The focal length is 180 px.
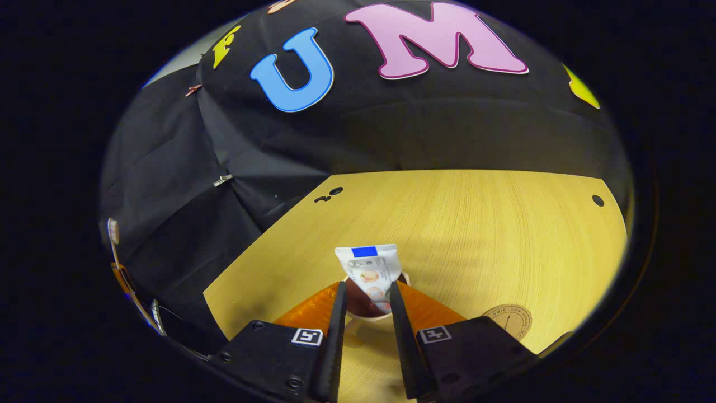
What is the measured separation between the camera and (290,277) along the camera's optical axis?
351 mm

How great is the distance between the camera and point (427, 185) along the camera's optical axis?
19.15 inches

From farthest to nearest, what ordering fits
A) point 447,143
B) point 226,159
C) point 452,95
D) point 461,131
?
point 226,159, point 447,143, point 461,131, point 452,95

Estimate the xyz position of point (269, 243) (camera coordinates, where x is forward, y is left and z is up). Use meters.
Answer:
(0.504, 0.283, -0.134)

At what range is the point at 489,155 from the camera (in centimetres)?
40.4

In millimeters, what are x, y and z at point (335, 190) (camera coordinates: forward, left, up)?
(673, 88, 70)

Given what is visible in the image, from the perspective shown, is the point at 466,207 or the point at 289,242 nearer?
the point at 466,207

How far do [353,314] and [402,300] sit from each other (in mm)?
67

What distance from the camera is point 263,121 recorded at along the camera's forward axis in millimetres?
577

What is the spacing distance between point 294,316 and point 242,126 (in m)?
0.865

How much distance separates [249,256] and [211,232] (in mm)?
525

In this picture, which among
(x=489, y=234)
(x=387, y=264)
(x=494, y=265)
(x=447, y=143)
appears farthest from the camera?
(x=447, y=143)

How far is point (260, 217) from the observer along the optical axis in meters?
0.869

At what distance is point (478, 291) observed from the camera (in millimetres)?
187

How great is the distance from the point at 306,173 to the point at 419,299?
694mm

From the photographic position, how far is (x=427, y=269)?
0.262 metres

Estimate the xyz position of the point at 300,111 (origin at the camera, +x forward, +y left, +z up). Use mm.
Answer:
(502, 196, 361)

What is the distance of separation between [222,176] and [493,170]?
1153mm

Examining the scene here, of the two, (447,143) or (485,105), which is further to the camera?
(447,143)

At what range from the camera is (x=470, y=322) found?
0.197 ft

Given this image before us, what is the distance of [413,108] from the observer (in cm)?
39.4

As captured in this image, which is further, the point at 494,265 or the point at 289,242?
the point at 289,242

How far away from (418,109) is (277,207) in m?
0.772
